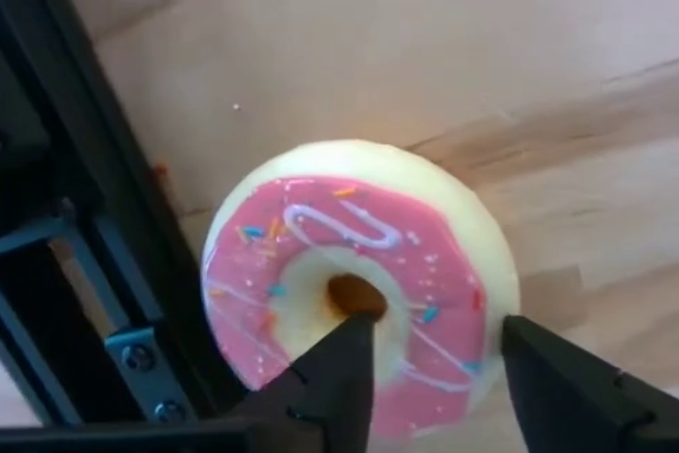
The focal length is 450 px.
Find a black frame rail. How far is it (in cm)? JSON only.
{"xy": [111, 273], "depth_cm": 12.7}
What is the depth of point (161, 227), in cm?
13.3
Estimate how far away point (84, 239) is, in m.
0.122
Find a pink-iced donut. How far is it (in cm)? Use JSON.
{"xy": [303, 238], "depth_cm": 10.3}
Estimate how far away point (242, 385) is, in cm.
14.5
